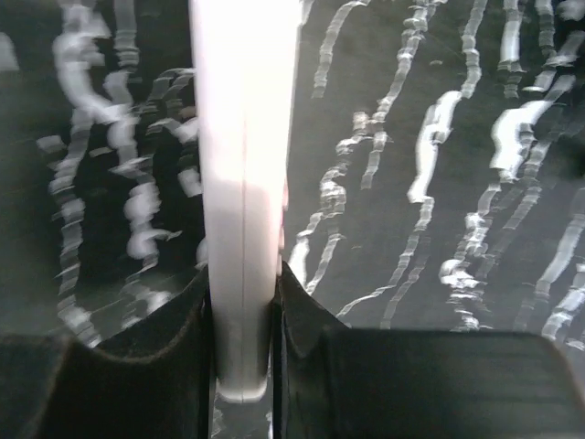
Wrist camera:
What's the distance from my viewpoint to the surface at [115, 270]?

about 147mm

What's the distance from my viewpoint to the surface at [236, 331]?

about 104mm

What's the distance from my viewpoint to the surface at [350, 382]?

about 38mm

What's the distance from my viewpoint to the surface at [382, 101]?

about 169mm

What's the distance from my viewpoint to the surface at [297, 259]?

about 182mm

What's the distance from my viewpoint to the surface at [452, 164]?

about 200mm

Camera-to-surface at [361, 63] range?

about 159mm

